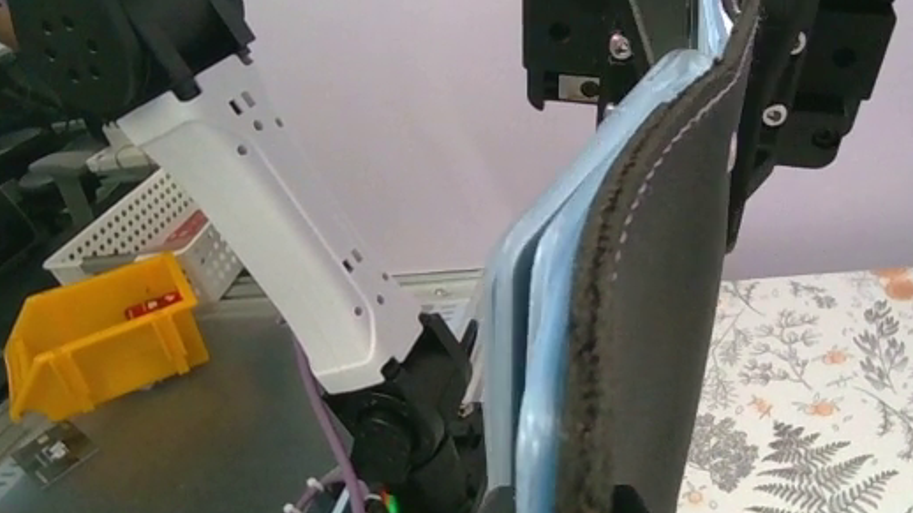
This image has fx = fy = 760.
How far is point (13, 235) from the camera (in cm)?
205.5
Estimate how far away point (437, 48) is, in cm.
69.1
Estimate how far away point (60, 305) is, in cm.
77.4
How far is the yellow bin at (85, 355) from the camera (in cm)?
71.7
